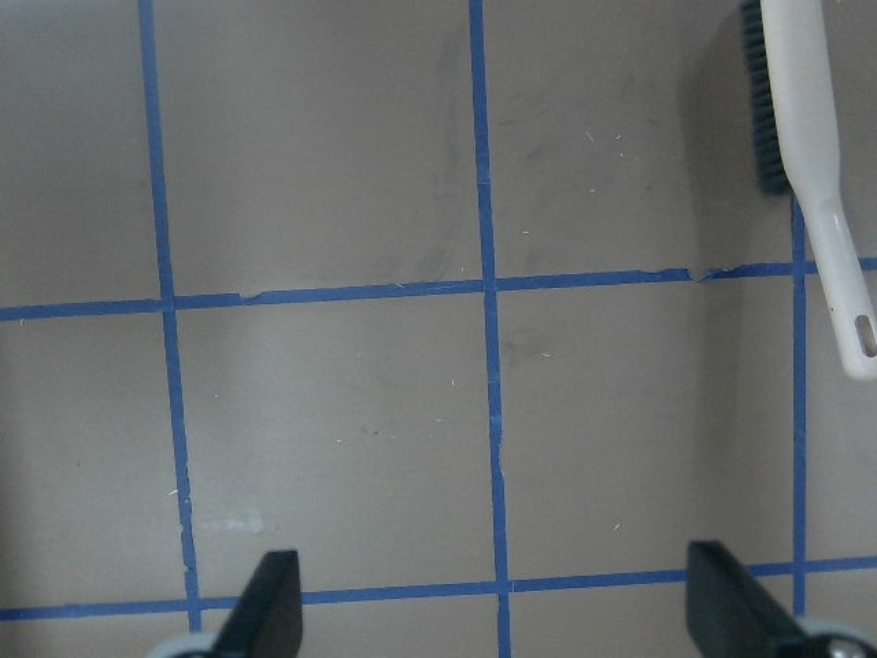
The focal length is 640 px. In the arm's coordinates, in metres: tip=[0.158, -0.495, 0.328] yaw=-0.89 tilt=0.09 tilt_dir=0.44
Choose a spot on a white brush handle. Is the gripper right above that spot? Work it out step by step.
White brush handle: pixel (796, 44)
Going straight down, the gripper lands at: (452, 399)
Offset right in the picture ≈ 0.231 m
Offset up in the picture ≈ 0.238 m
Picture right, in the arm's axes = (cos(yaw), sin(yaw)) = (cos(-0.89), sin(-0.89)) = (0.629, -0.777)
Picture up, in the arm's axes = (-sin(yaw), cos(yaw)) = (0.777, 0.629)
Move = offset right × picture right + offset up × picture up = 0.231 × (0.629, -0.777) + 0.238 × (0.777, 0.629) = (0.330, -0.030) m
New position = tip + move = (0.158, -0.495) + (0.330, -0.030) = (0.488, -0.525) m
Length of the move = √(0.330² + (-0.030)²) = 0.331 m
Lined up (within 0.02 m)? 0.331 ≥ 0.02, so no
